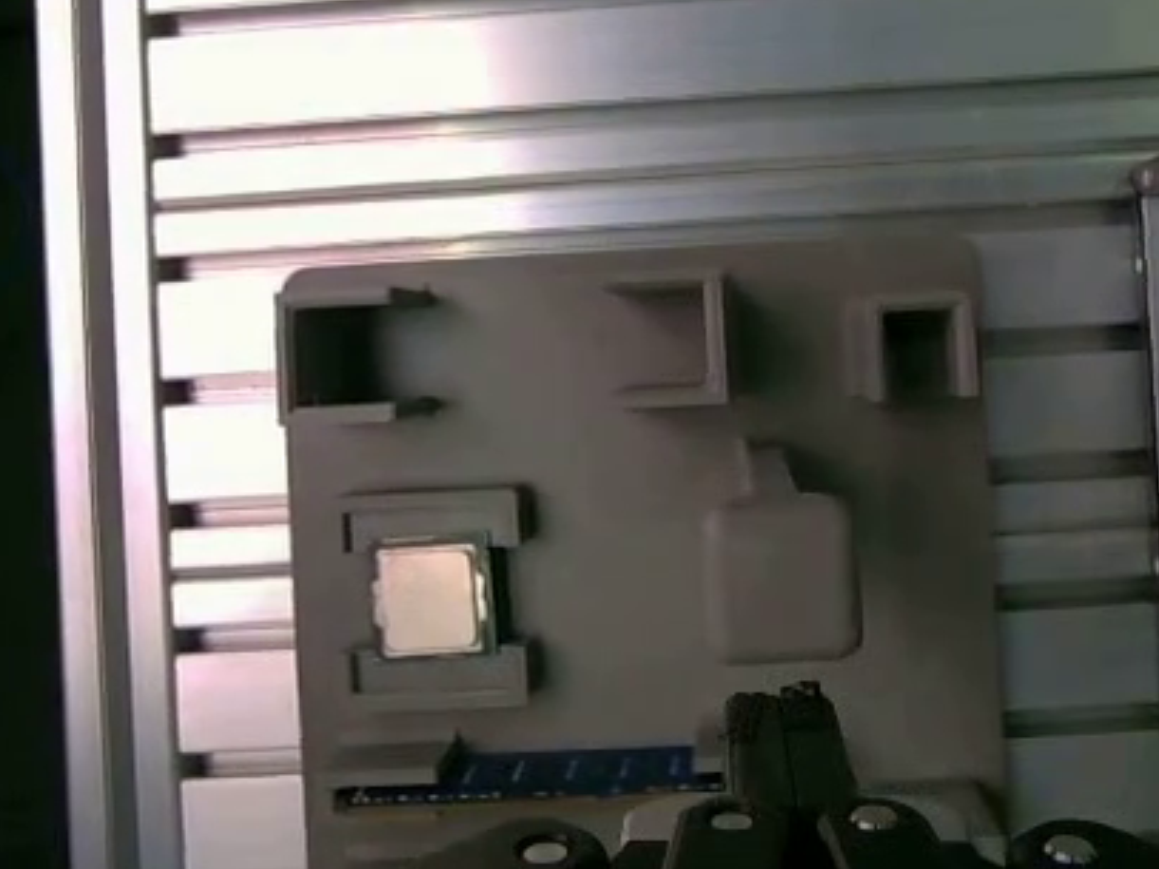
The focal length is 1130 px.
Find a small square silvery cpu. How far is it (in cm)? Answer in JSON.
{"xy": [434, 611], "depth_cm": 33.7}
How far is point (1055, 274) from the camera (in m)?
0.356
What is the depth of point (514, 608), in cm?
34.9
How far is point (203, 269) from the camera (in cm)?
36.6
